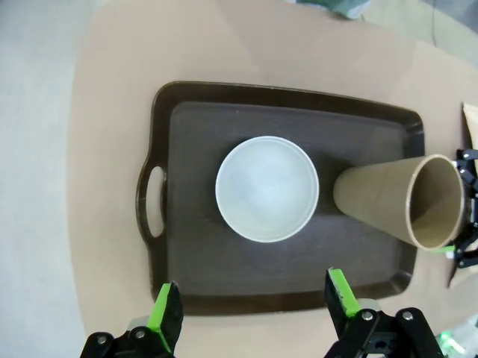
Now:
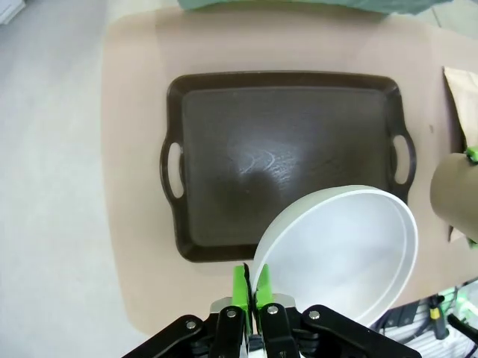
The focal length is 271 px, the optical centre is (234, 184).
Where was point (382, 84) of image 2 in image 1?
[405, 118]
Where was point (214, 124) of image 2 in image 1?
[209, 147]
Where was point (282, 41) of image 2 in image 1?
[301, 53]
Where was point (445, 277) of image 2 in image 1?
[440, 320]
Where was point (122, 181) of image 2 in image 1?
[88, 209]
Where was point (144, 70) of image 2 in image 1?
[128, 69]
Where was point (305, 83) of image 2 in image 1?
[324, 107]
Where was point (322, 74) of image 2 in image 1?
[343, 99]
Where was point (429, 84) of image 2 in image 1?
[448, 120]
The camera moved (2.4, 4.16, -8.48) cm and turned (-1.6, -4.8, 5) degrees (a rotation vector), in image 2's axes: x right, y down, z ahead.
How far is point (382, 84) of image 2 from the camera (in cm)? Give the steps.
In image 1: (405, 118)
Lens distortion: too large to triangulate
Depth ≈ 44.9 cm
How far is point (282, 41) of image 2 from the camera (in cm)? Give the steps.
In image 1: (301, 53)
Lens distortion: too large to triangulate
Depth ≈ 41.9 cm
